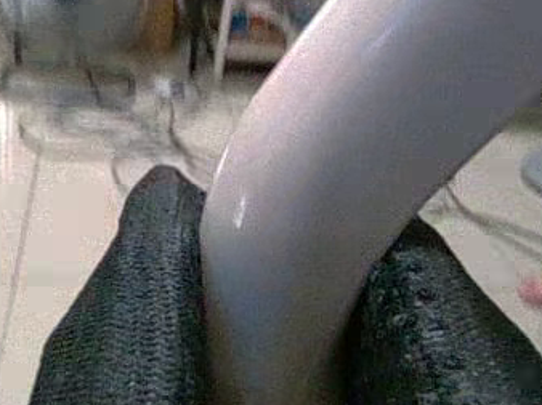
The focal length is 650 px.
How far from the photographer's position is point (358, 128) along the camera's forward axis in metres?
0.068

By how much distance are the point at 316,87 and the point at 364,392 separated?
1.27 inches

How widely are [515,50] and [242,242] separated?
0.034m

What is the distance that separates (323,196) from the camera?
6.9cm

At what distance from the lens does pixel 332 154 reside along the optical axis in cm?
6.8

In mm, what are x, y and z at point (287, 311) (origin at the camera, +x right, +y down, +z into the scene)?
(2, 12, 73)

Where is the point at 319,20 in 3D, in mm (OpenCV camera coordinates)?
(6, -21, 73)

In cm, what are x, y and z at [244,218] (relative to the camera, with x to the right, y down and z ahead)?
(-0.3, 0.2, 7.1)

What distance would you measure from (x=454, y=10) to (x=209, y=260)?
0.122ft

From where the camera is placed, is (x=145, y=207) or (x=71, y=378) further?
(x=145, y=207)

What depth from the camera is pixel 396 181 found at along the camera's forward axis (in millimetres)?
70

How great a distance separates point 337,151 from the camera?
0.068 m

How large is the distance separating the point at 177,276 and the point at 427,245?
30mm

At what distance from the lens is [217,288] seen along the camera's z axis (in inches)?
2.92

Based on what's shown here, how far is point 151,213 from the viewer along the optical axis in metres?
0.078

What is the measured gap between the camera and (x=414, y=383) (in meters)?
0.061

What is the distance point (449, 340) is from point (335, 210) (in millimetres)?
17

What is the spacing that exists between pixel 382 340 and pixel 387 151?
0.063ft

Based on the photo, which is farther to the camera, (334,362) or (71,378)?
(334,362)

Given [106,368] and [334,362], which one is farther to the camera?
[334,362]

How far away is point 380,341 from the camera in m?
0.068
